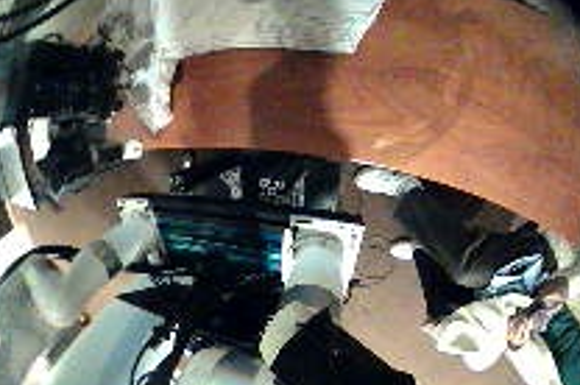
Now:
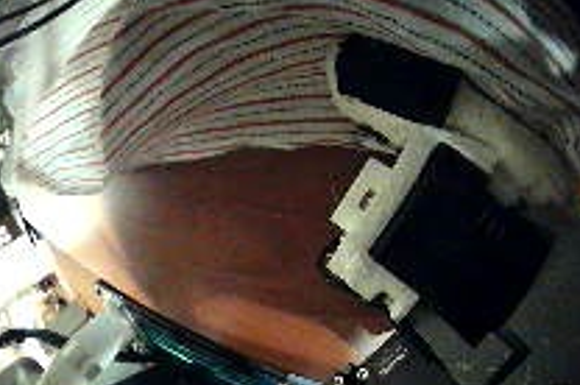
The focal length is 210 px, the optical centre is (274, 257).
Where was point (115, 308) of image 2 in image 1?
[135, 212]
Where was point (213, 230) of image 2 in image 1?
[265, 69]
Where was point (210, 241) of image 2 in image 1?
[263, 75]
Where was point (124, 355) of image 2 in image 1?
[140, 264]
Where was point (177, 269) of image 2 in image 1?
[239, 96]
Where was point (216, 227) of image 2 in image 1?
[267, 68]
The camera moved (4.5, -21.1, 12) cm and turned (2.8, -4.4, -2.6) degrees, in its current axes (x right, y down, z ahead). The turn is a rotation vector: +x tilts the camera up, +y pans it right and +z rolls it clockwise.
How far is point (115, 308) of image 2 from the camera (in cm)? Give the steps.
In image 1: (135, 212)
Lens distortion: too large to triangulate
Estimated depth ≈ 37.8 cm
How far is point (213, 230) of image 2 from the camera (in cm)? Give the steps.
In image 1: (265, 69)
Lens distortion: too large to triangulate
Estimated depth ≈ 10.0 cm
